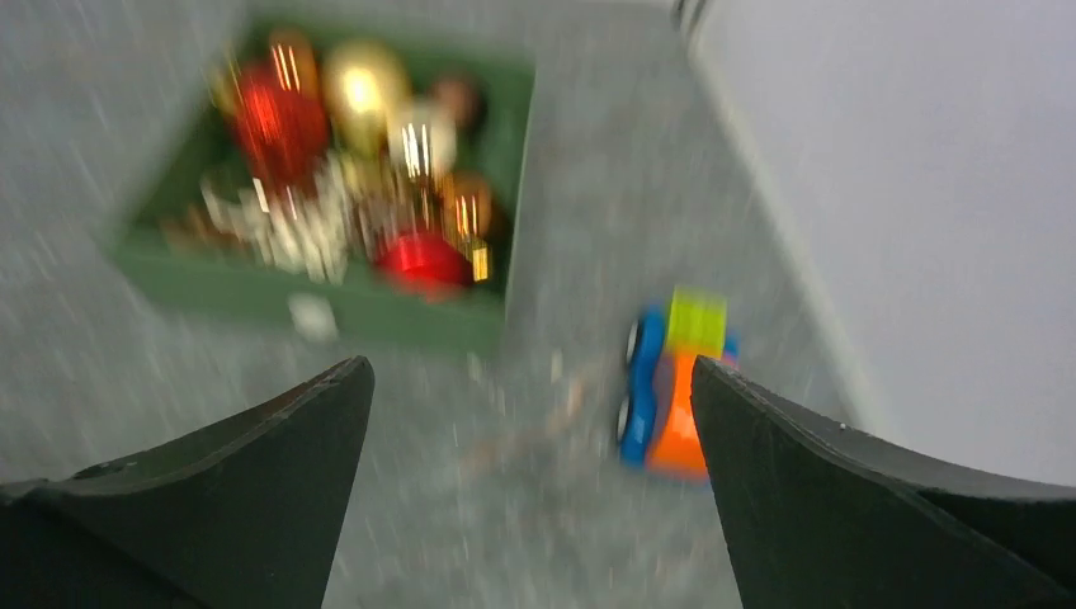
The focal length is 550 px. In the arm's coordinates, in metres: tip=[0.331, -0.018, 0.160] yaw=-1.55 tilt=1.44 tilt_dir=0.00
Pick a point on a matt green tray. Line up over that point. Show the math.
Matt green tray: at (218, 284)
Where the gripper would land: (482, 494)
Gap right in the picture ≈ -0.132 m
Gap up in the picture ≈ 0.079 m
Picture right, in the arm's axes = (cos(yaw), sin(yaw)) = (cos(-1.55), sin(-1.55)) = (0.021, -1.000)
Picture up, in the arm's axes = (-sin(yaw), cos(yaw)) = (1.000, 0.021)
Move = gap right × picture right + gap up × picture up = -0.132 × (0.021, -1.000) + 0.079 × (1.000, 0.021) = (0.076, 0.134) m
New position = tip + move = (0.331, -0.018) + (0.076, 0.134) = (0.407, 0.116) m
Distance to move = √(0.076² + 0.134²) = 0.154 m
Lined up before moving (within 0.02 m)? 0.154 ≥ 0.02, so no
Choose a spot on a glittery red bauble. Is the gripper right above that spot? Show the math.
Glittery red bauble: at (282, 121)
Where the gripper would land: (482, 494)
Gap right in the picture ≈ -0.126 m
Gap up in the picture ≈ 0.182 m
Picture right, in the arm's axes = (cos(yaw), sin(yaw)) = (cos(-1.55), sin(-1.55)) = (0.021, -1.000)
Picture up, in the arm's axes = (-sin(yaw), cos(yaw)) = (1.000, 0.021)
Move = gap right × picture right + gap up × picture up = -0.126 × (0.021, -1.000) + 0.182 × (1.000, 0.021) = (0.179, 0.130) m
New position = tip + move = (0.331, -0.018) + (0.179, 0.130) = (0.510, 0.112) m
Distance to move = √(0.179² + 0.130²) = 0.221 m
Lined up (within 0.02 m)? 0.221 ≥ 0.02, so no
